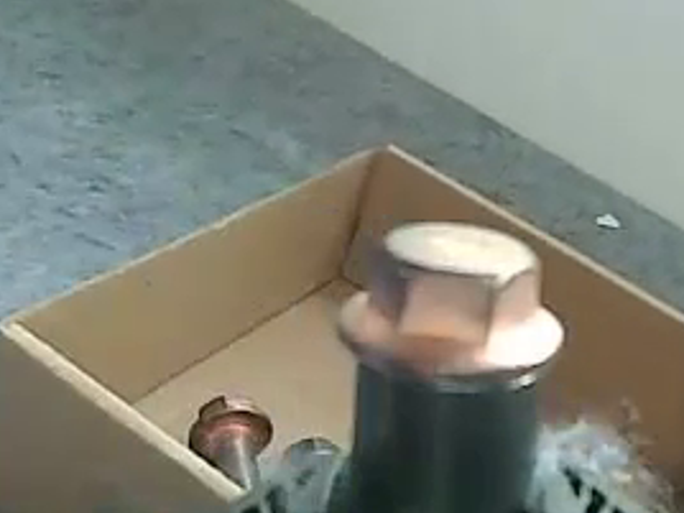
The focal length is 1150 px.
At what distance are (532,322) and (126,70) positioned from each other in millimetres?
379

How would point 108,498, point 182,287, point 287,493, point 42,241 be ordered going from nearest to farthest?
1. point 287,493
2. point 108,498
3. point 182,287
4. point 42,241

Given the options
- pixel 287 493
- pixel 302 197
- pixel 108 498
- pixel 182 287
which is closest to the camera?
pixel 287 493

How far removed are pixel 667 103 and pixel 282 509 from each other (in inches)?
15.29

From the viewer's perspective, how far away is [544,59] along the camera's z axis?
19.45 inches

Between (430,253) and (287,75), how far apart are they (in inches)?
15.74

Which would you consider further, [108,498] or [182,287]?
[182,287]

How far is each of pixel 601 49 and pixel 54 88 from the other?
21.7 cm

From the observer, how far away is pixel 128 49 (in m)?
0.48

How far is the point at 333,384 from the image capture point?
335 millimetres

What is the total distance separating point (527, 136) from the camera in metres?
0.51

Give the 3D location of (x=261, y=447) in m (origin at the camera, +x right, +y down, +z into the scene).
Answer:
(-0.020, 0.048, 0.292)

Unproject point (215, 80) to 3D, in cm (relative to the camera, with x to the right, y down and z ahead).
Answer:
(-5.0, -7.1, 47.8)

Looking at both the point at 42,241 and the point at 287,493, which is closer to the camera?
the point at 287,493

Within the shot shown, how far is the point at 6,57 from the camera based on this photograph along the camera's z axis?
0.45 metres

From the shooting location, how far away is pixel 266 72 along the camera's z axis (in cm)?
49.7

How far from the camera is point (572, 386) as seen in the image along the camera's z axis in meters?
0.34

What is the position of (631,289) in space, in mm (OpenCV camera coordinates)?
(83, 10, 322)

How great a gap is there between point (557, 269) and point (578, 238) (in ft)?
0.40

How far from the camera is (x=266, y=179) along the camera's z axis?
0.42 m

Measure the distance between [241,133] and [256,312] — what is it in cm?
12.2

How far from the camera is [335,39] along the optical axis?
54.5 centimetres
